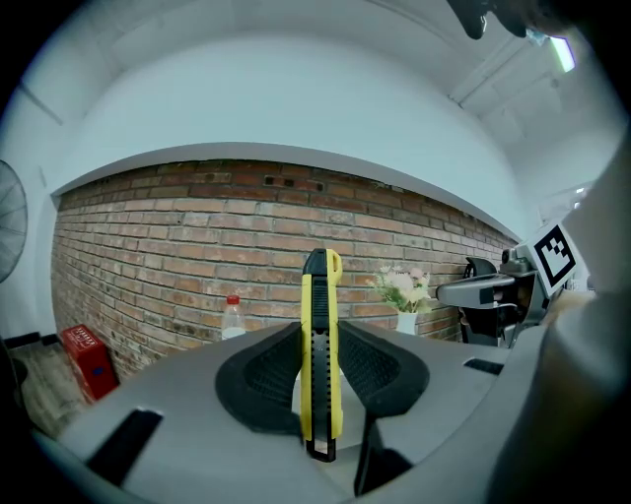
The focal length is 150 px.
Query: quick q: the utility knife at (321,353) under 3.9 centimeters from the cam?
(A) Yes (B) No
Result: B
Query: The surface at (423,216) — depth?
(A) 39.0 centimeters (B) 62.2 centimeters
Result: B
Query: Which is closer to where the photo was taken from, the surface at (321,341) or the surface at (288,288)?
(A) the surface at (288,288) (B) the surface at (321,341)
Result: B
